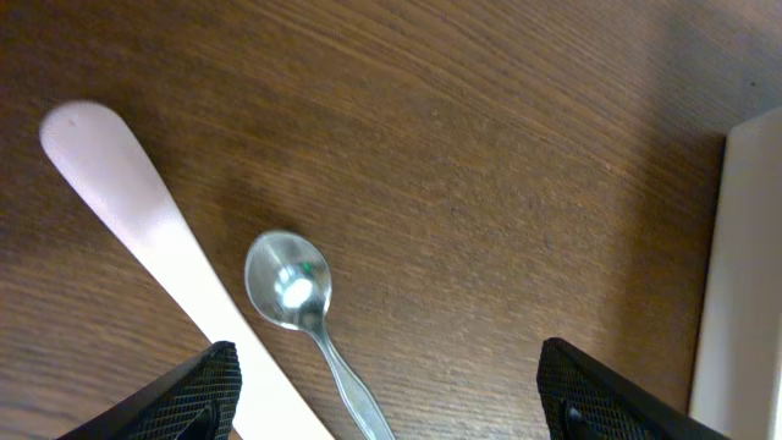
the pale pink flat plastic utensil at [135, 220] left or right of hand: Left
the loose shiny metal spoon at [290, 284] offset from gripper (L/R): 3 centimetres left
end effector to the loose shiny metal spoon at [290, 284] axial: 4 centimetres
